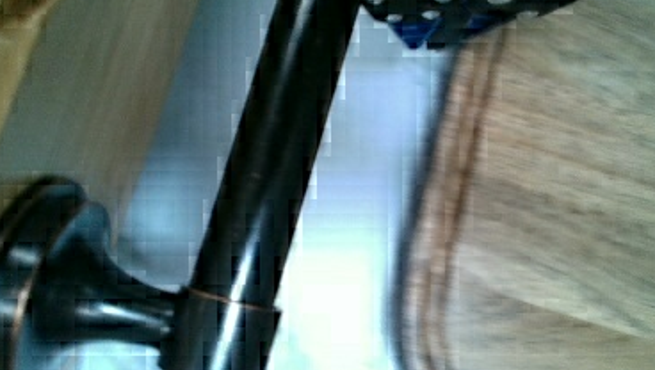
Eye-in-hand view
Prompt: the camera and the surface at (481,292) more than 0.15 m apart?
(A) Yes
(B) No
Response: A

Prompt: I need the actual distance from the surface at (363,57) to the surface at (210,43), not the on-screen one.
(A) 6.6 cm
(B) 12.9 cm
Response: A

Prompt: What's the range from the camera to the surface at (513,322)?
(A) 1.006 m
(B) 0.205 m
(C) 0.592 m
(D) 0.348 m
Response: B

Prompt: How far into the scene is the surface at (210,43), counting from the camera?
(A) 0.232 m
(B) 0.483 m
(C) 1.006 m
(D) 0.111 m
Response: A

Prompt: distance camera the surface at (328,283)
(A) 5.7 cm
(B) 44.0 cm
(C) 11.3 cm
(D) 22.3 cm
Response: D

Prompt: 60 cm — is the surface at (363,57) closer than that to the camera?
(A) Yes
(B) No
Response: A

